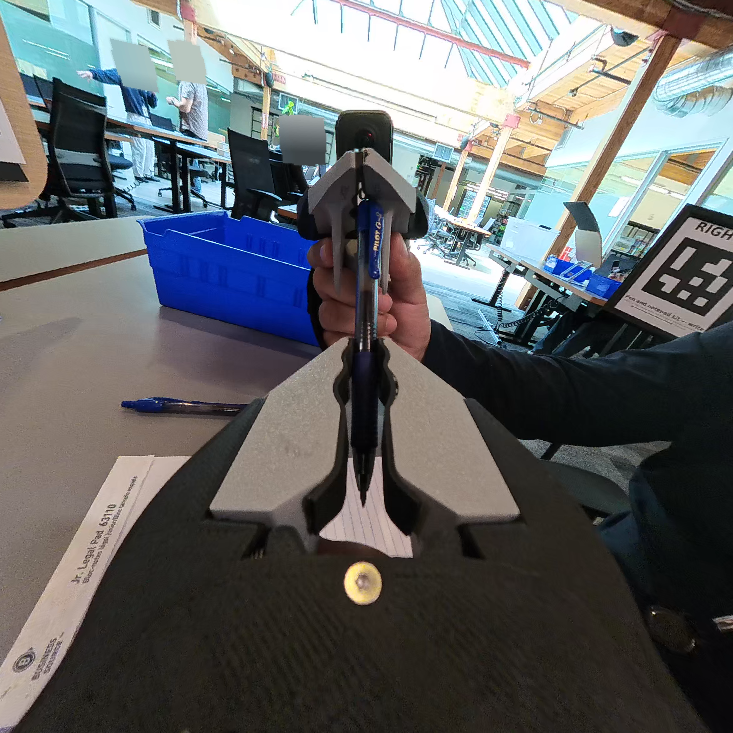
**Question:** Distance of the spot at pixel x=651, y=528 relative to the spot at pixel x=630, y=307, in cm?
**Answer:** 78.0 centimetres

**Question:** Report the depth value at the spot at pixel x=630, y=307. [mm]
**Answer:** 883 millimetres

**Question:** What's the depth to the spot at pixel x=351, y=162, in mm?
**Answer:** 120 millimetres

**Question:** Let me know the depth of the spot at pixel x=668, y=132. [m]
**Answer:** 3.906 metres

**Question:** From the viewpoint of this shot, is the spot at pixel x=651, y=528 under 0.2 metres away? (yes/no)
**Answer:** No

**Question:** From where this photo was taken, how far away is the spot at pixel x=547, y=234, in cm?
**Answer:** 328.7 centimetres

